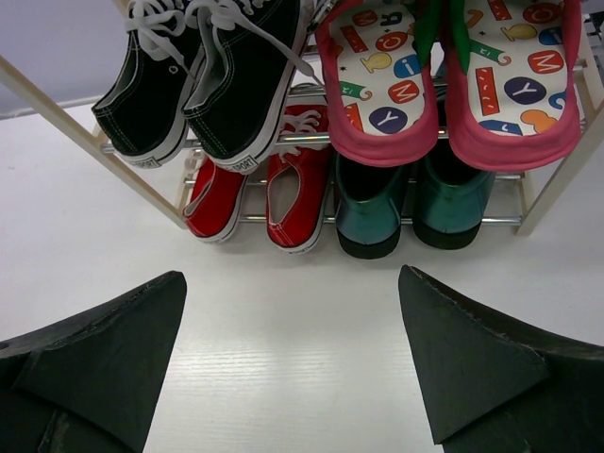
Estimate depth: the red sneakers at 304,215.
Approximately 0.414 metres
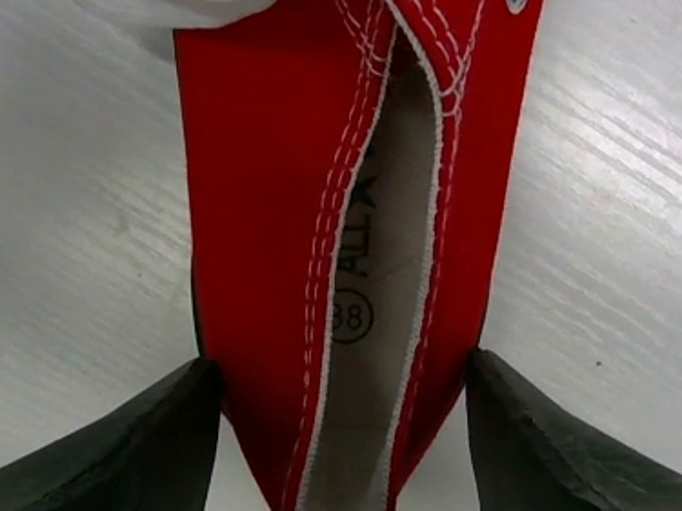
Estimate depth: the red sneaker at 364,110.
Approximately 0.119 metres
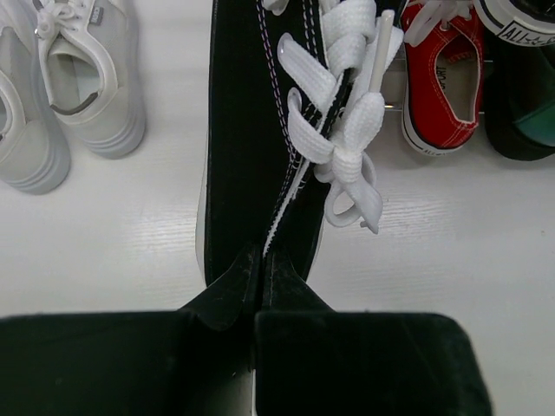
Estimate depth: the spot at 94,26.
Approximately 0.339 metres
